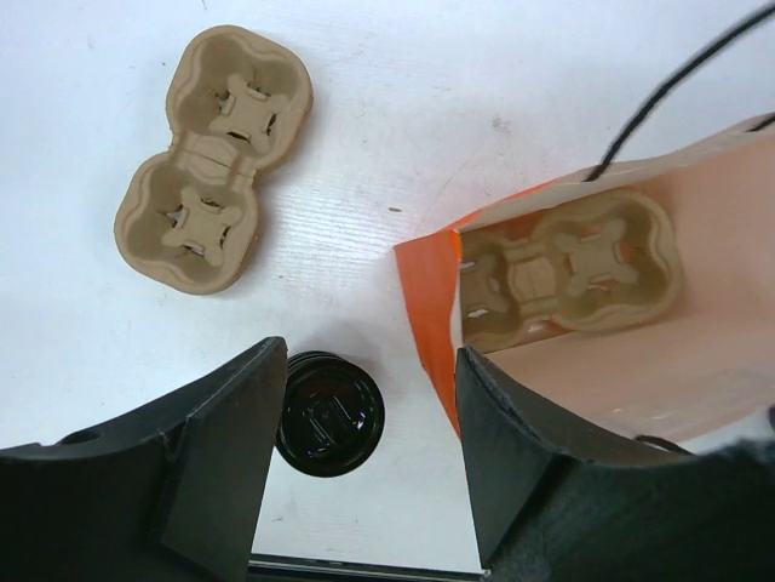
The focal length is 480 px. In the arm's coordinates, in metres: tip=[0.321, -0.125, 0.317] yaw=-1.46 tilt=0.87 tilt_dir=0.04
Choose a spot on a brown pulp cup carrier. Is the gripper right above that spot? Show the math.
Brown pulp cup carrier: pixel (240, 90)
Where the gripper would land: (355, 309)
Error right in the image ≈ -0.103 m
Error up in the image ≈ 0.193 m
Image right, in the arm's axes = (cos(yaw), sin(yaw)) = (cos(-1.46), sin(-1.46)) = (0.111, -0.994)
Image up, in the arm's axes = (-sin(yaw), cos(yaw)) = (0.994, 0.111)
Move = error right × image right + error up × image up = -0.103 × (0.111, -0.994) + 0.193 × (0.994, 0.111) = (0.180, 0.124) m
Goal = tip + move = (0.321, -0.125) + (0.180, 0.124) = (0.501, -0.001) m
Length of the move = √(0.180² + 0.124²) = 0.219 m
Lined up (within 0.02 m)? 0.219 ≥ 0.02, so no
